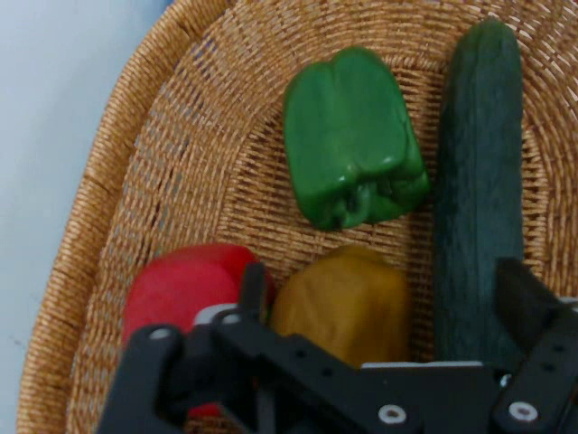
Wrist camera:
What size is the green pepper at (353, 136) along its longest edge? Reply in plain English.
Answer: The actual length of the green pepper at (353, 136) is close to 3.4 in.
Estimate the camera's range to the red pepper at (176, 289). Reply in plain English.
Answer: The scene depth at the red pepper at (176, 289) is 9.3 in.
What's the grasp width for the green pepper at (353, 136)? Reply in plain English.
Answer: The true width of the green pepper at (353, 136) is 2.3 in.
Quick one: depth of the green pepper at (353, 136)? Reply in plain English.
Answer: The estimated depth of the green pepper at (353, 136) from the camera is 9.8 in.
